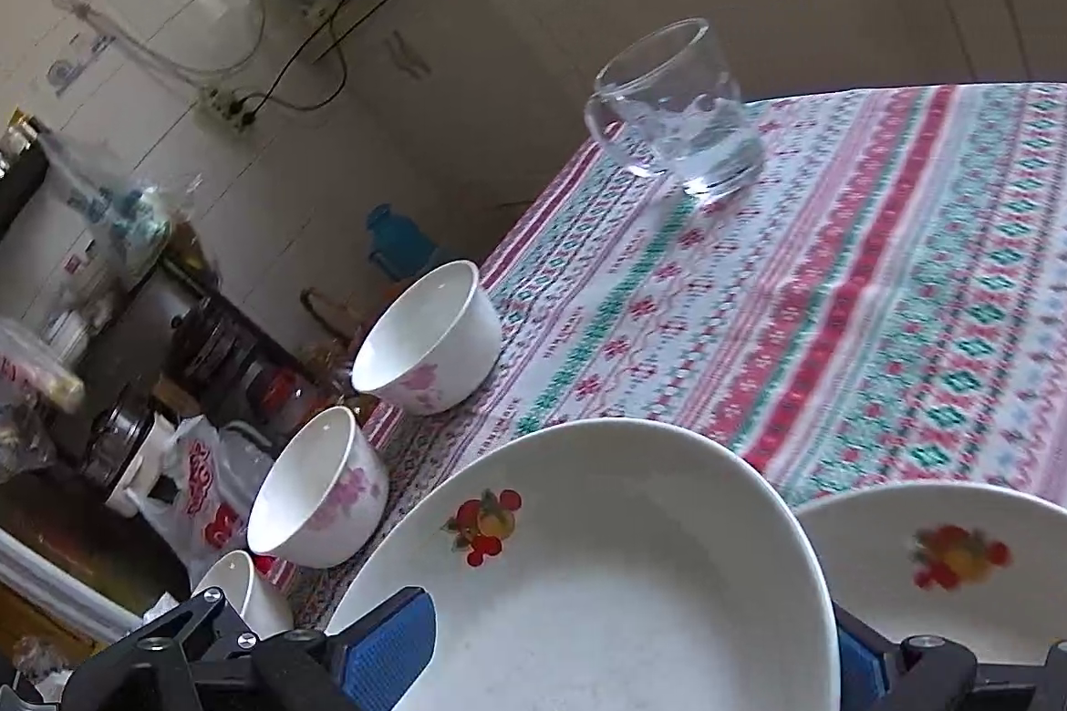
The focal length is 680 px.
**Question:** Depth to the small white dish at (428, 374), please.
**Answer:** 39.5 centimeters.

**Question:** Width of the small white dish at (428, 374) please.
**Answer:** 9.2 centimeters.

